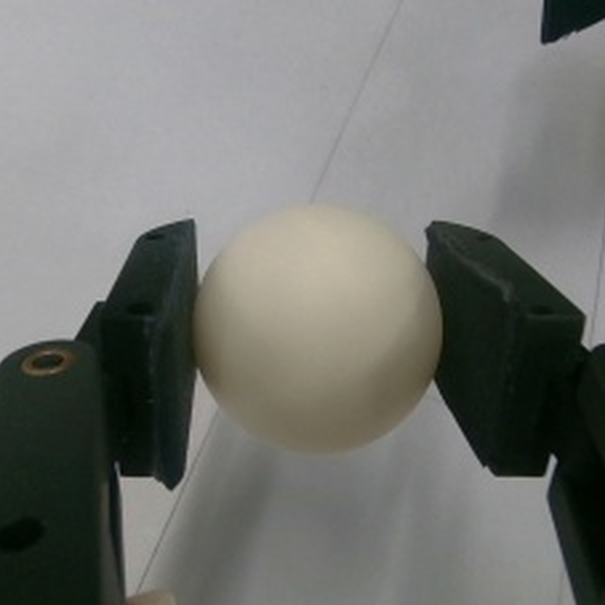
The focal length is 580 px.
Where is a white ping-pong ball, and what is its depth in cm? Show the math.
Pixel: (315, 323)
Edge pixels: (195, 329), (441, 329)
Size in pixels = 441 - 195 = 246 px
Actual size ≈ 4.3 cm
Depth = focal length * actual size / size in pixels = 580 * 4.3 / 246 = 10.1 cm
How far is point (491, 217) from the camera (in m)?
0.19
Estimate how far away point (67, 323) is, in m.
0.15
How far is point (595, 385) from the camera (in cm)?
7.3
